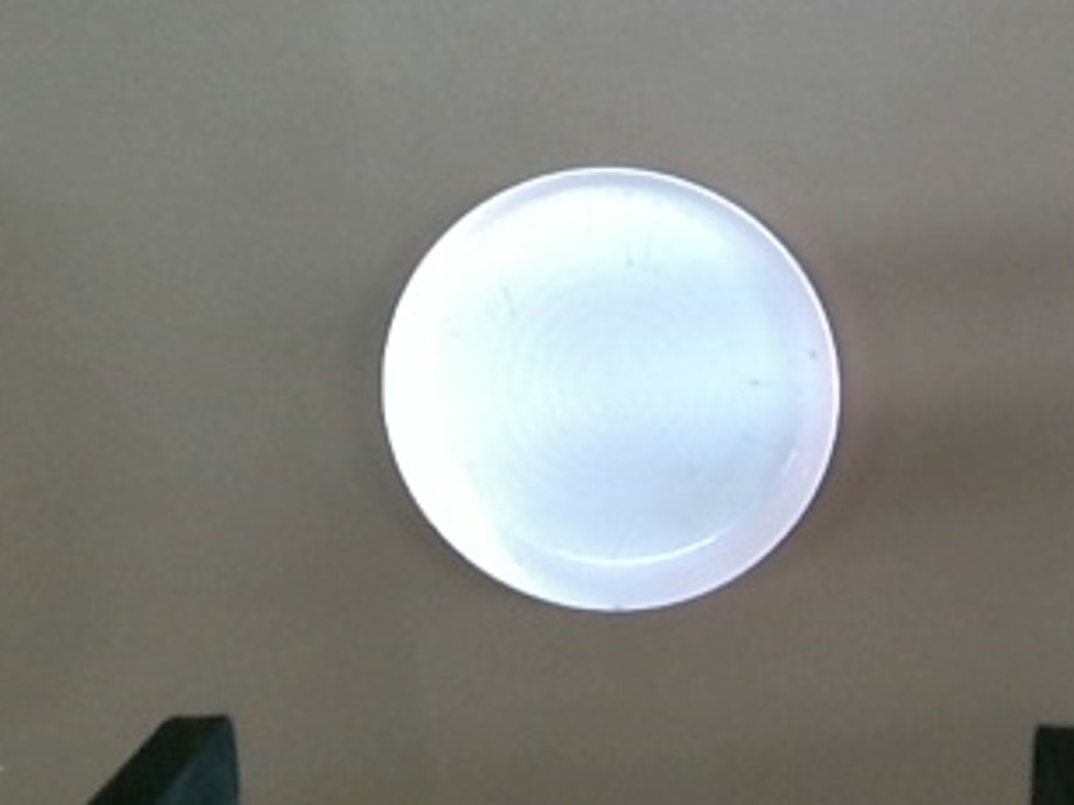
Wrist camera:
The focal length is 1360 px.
<question>Please work out how wide the plate at (x=610, y=365) is.</question>
<answer>About 18.6 cm, judging by the image.</answer>
<question>What's the camera depth reading for the plate at (x=610, y=365)?</question>
<answer>Roughly 56.3 cm.</answer>
